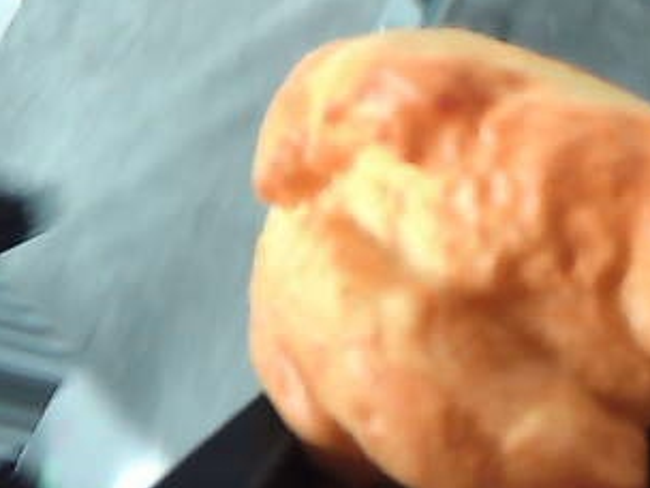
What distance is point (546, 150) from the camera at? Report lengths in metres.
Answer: 0.078 metres.
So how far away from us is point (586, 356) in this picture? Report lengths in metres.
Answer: 0.079 metres.
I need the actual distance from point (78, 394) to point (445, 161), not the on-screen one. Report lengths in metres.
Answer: 0.504 metres.
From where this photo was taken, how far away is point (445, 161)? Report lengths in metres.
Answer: 0.081 metres.
